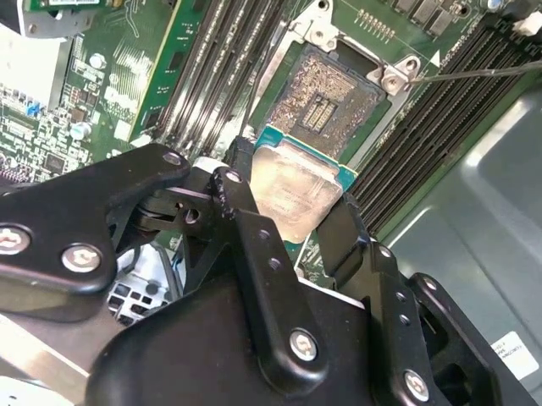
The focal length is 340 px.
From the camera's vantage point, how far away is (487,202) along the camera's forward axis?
175 mm

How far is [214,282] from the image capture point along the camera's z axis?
7.5 cm

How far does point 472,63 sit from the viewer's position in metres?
0.173

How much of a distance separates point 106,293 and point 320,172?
3.89 inches

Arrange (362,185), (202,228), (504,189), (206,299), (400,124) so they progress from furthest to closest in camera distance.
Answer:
(362,185) > (400,124) > (504,189) > (202,228) > (206,299)

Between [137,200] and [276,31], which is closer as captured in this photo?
[137,200]

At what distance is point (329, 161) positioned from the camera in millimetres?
139

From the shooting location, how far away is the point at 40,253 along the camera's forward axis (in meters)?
0.056

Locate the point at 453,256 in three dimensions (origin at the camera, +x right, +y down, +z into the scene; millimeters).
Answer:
(99, 30, 179)

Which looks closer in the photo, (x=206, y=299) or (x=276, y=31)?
(x=206, y=299)

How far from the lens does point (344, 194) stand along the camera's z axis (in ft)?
0.480

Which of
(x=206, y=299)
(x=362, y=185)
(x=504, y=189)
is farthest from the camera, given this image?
(x=362, y=185)

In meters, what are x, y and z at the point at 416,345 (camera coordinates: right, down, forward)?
(0.035, 0.034, 0.079)

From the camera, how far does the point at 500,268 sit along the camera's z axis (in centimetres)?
15.2

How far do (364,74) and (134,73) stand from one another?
126 millimetres

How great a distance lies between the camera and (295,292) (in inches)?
2.88

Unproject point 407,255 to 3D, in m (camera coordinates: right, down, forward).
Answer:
(0.088, 0.034, 0.213)

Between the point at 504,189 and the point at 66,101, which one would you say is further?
the point at 66,101

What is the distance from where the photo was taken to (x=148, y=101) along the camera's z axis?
165 millimetres

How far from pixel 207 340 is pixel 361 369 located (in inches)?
1.37

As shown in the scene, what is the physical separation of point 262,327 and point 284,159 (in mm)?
84

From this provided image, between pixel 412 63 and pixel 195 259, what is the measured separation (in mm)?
153

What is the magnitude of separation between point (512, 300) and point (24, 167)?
285mm
